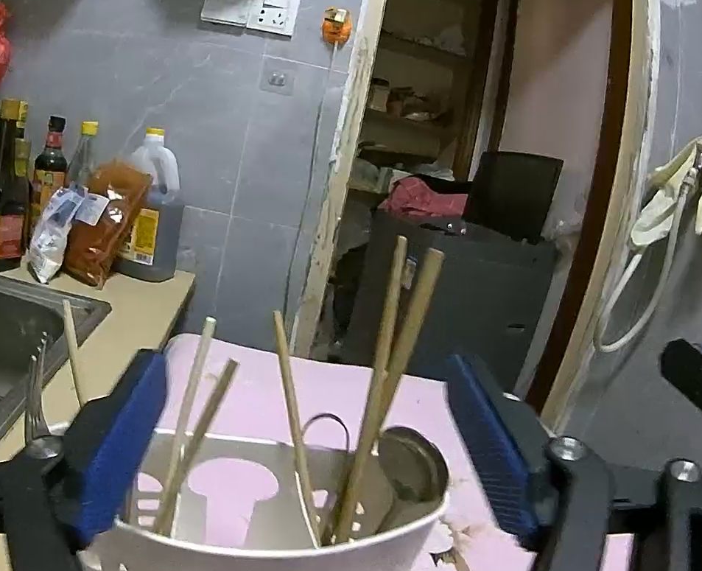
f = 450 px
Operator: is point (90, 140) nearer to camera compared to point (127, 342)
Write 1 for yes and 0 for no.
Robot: 0
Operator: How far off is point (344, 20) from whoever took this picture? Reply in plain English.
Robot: From where the picture was taken, point (344, 20) is about 70 centimeters away.
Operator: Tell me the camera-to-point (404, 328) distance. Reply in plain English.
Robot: The camera sees point (404, 328) at a depth of 21 centimeters.
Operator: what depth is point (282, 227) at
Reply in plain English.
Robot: In camera coordinates, point (282, 227) has a depth of 82 centimeters.
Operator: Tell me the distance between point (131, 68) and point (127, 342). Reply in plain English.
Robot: A string stretched from point (131, 68) to point (127, 342) would measure 51 centimeters.
